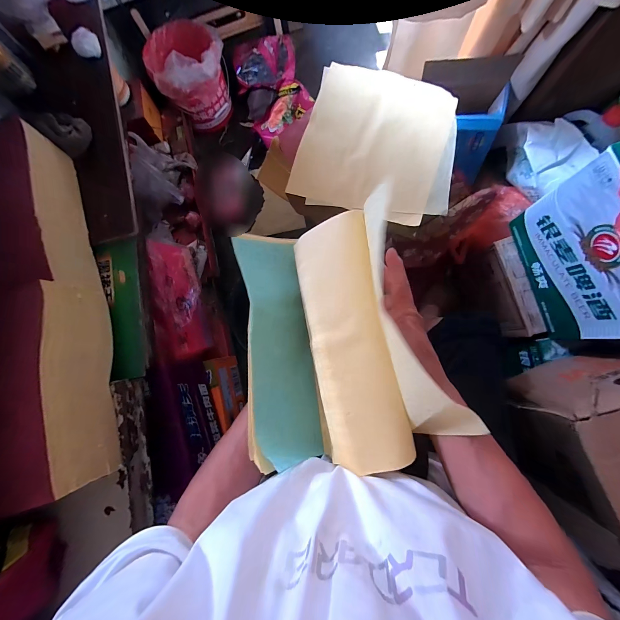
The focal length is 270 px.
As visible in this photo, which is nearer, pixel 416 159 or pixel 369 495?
pixel 369 495

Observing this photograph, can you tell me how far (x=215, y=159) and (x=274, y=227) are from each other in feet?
1.24

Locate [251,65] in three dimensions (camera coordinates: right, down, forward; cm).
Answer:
(-24.2, -101.3, 112.8)

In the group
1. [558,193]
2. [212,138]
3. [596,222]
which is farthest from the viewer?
[212,138]

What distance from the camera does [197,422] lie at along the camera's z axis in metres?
0.56

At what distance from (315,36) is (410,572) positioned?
5.095ft

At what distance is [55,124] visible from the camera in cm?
47.7

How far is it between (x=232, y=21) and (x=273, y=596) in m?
1.46

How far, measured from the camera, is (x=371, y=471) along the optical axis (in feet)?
0.90

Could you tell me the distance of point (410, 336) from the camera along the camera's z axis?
10.43 inches

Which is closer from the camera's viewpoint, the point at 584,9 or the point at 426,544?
the point at 426,544

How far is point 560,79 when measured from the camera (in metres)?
0.61

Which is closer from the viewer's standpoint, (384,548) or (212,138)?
(384,548)

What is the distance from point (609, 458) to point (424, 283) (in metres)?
0.54

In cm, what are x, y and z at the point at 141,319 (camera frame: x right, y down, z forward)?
(-30.8, 1.7, 49.8)

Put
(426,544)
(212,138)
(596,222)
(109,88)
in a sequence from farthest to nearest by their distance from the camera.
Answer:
1. (212,138)
2. (109,88)
3. (596,222)
4. (426,544)

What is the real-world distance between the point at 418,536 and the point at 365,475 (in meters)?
0.08

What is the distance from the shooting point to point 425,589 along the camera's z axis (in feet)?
0.53

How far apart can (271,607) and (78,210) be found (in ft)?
2.07

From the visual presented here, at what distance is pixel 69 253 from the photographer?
1.445 ft

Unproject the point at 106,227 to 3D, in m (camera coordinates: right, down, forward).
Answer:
(-0.386, -0.156, 0.517)

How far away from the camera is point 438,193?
537mm

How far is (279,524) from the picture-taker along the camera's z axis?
219mm
